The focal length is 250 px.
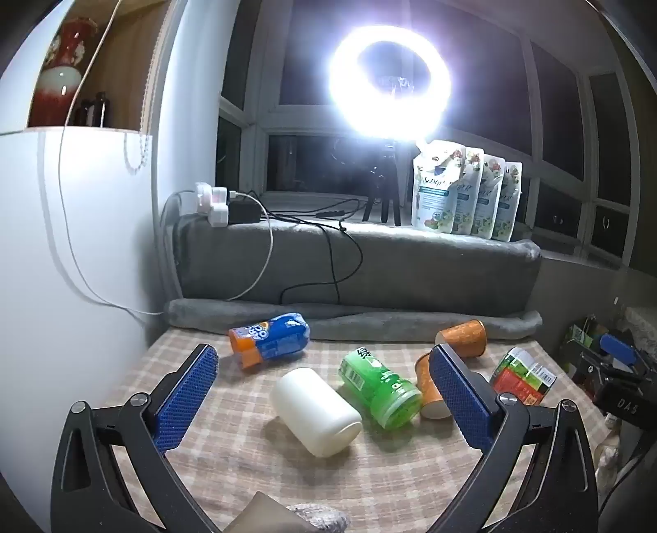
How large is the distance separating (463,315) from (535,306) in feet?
0.870

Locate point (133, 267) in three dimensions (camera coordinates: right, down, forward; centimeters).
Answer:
(-35.9, -0.9, 37.7)

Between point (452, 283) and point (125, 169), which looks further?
point (452, 283)

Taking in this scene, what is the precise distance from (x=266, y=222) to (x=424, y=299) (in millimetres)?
337

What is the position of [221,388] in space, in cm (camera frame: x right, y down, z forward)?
(-14.7, 16.6, 31.3)

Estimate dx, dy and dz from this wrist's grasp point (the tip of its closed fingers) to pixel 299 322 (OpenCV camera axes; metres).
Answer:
(-0.038, 0.044, 0.259)

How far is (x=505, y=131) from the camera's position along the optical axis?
3.165 ft

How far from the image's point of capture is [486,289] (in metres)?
0.462

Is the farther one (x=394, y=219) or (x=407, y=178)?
(x=407, y=178)

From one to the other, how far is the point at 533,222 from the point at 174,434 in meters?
1.696

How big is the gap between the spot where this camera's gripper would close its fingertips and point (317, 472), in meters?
0.197

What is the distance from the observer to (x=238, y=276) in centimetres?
46.2

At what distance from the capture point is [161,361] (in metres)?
0.341

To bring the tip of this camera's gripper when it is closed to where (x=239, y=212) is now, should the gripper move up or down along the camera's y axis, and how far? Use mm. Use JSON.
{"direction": "up", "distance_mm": 144}

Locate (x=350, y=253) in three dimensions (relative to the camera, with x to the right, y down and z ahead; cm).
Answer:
(4.5, -3.3, 44.1)

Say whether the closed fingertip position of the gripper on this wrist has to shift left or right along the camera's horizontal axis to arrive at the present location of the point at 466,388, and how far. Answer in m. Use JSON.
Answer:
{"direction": "right", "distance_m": 0.050}

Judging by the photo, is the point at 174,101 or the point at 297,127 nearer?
the point at 174,101

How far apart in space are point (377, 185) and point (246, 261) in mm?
297

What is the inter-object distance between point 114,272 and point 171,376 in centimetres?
39.2

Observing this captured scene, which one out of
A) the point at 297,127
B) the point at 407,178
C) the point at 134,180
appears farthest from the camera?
the point at 407,178

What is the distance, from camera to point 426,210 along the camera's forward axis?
536 millimetres

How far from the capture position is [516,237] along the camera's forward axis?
116.6 cm

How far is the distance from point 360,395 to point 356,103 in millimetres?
522

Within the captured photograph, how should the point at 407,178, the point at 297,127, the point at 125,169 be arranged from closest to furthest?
the point at 125,169
the point at 297,127
the point at 407,178

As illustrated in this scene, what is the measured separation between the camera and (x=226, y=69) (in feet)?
2.069

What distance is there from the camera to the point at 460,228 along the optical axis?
54.6 centimetres

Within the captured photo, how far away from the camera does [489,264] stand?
1.453 feet
